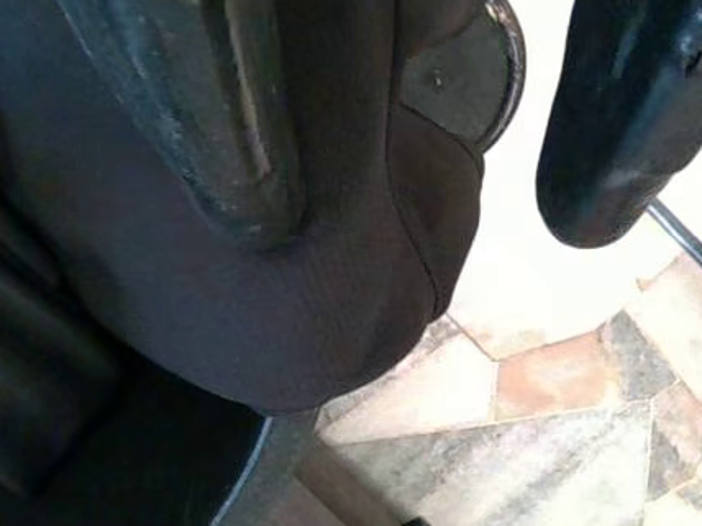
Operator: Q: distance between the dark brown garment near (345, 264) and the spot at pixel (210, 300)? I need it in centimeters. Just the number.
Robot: 2.5
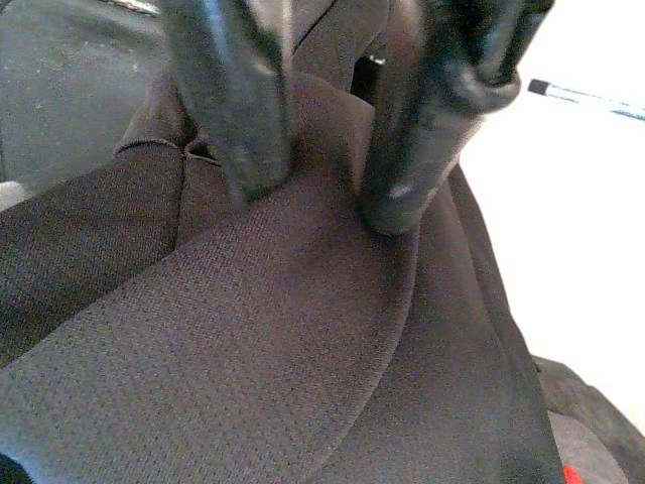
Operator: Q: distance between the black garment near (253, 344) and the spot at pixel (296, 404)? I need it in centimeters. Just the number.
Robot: 1.3
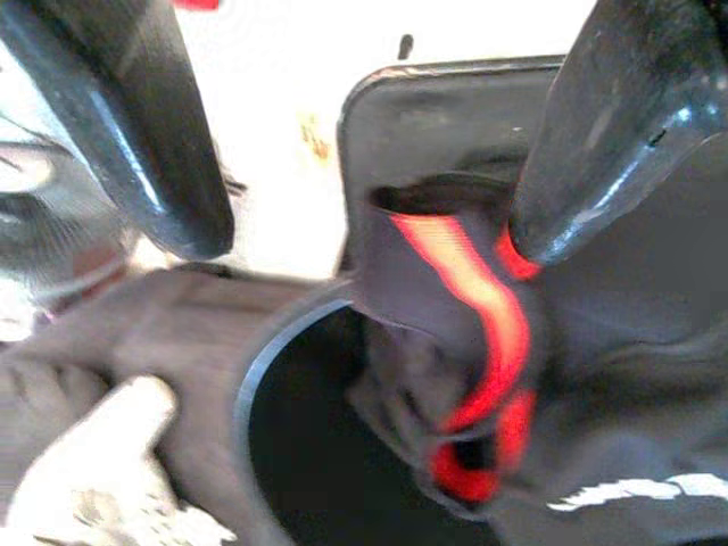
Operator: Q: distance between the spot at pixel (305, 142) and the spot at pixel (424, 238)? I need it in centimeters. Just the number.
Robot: 79.5
